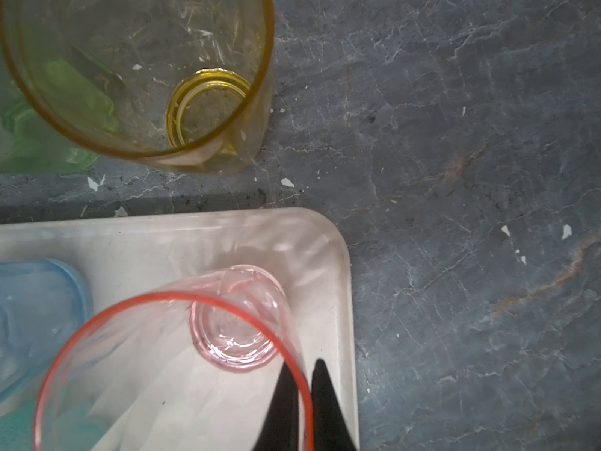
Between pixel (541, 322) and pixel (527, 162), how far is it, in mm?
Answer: Around 111 millimeters, point to point.
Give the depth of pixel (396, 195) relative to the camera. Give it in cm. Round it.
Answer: Pixel (396, 195) sits about 18 centimeters away.
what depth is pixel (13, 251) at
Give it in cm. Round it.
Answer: 17 centimeters.
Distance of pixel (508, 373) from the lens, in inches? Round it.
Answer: Roughly 7 inches from the viewpoint.
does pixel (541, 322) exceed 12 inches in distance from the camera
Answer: No
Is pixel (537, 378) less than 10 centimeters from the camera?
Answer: No
